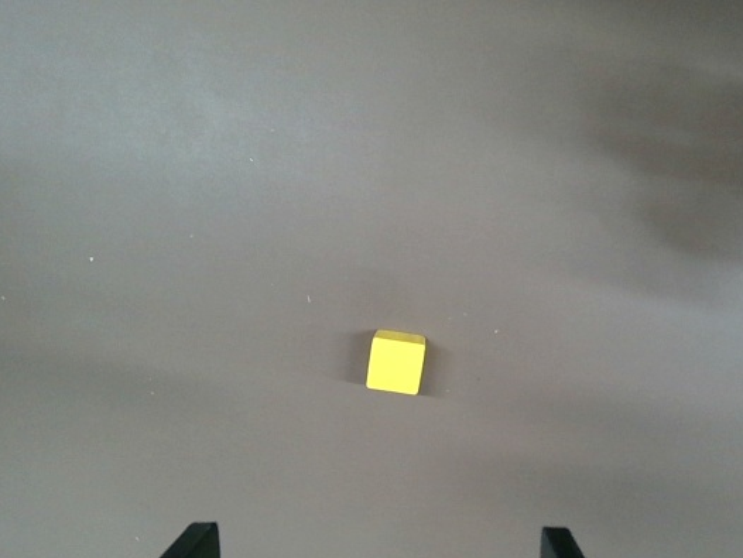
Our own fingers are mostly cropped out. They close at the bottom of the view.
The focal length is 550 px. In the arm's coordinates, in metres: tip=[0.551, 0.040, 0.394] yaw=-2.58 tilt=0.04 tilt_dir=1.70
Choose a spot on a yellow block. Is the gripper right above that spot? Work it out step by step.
Yellow block: at (397, 352)
Where the gripper would land: (412, 347)
Gap right in the image ≈ -0.014 m
Gap up in the image ≈ -0.003 m
Image right, in the arm's axes = (cos(yaw), sin(yaw)) = (cos(-2.58), sin(-2.58)) = (-0.846, -0.533)
Image up, in the arm's axes = (-sin(yaw), cos(yaw)) = (0.533, -0.846)
Move = gap right × image right + gap up × image up = -0.014 × (-0.846, -0.533) + (-0.003) × (0.533, -0.846) = (0.010, 0.010) m
Target = tip + move = (0.551, 0.040) + (0.010, 0.010) = (0.561, 0.050) m
Length of the move = √(0.010² + 0.010²) = 0.014 m
Lined up (within 0.02 m)? 0.014 < 0.02, so yes
